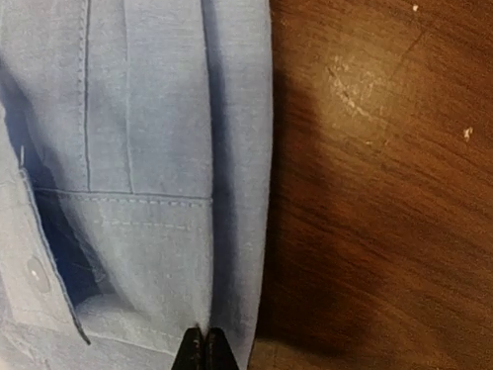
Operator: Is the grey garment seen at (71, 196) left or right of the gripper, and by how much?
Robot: 43 millimeters left
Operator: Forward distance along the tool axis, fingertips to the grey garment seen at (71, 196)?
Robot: approx. 28 millimeters
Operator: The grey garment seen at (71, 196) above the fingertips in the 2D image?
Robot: yes
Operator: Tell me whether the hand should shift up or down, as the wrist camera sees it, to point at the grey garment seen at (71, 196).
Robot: up
